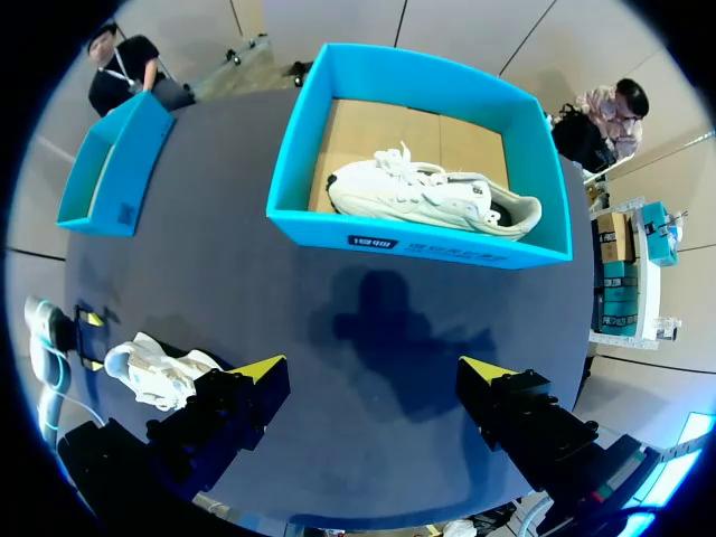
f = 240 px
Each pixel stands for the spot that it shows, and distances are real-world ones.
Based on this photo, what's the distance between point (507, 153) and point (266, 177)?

Approx. 0.456 m

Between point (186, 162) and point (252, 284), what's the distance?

Approx. 0.310 m

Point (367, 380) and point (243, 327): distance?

Approx. 0.210 m

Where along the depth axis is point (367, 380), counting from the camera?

Approx. 0.335 m

